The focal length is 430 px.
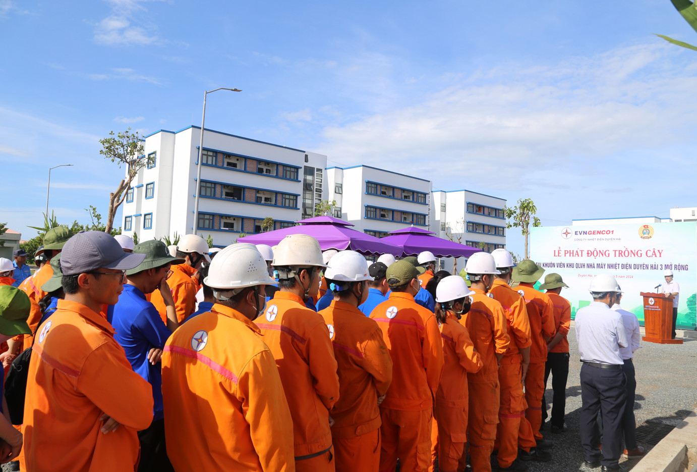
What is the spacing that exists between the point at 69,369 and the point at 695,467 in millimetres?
2689

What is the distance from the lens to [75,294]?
2.02m

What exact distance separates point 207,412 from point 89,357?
538mm

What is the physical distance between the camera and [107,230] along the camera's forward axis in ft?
56.7

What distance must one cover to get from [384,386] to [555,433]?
3530mm

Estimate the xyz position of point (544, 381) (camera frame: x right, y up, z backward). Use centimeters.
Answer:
(245, -182, -536)

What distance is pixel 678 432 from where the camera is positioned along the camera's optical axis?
470cm

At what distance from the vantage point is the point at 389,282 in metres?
3.75

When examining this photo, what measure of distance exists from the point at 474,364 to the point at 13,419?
3.28 metres

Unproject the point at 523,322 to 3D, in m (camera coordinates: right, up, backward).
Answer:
(1.79, -0.89, -4.38)

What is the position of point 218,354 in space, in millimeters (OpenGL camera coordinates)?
(-566, -515, -1868)

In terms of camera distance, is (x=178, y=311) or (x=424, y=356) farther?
(x=178, y=311)

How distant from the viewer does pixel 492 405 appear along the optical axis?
13.5ft

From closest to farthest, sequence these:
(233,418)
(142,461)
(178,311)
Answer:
(233,418)
(142,461)
(178,311)

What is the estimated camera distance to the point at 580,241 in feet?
48.4

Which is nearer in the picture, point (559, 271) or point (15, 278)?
point (15, 278)

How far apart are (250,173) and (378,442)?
1585 inches

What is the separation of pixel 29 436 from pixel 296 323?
4.29 feet

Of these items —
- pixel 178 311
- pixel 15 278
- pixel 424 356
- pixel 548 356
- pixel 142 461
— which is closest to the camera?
pixel 142 461

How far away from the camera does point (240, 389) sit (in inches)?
71.3

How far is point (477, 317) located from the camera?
4246 millimetres

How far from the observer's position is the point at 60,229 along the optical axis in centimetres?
428

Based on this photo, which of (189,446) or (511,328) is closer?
(189,446)
